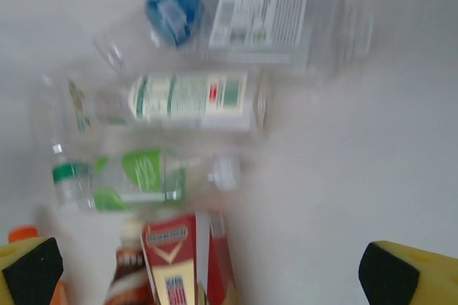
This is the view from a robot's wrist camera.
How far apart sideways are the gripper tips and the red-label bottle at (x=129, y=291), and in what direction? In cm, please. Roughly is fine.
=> My estimate is 7 cm left.
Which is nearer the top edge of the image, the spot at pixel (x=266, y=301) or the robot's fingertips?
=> The robot's fingertips are nearer the top of the image than the spot at pixel (x=266, y=301).
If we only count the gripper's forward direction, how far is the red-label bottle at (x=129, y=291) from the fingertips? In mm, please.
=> Something like 114 mm.
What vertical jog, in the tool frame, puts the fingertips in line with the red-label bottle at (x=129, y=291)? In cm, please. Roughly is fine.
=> Go 17 cm down.
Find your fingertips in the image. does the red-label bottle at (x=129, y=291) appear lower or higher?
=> In the image, the red-label bottle at (x=129, y=291) appears lower than the fingertips.
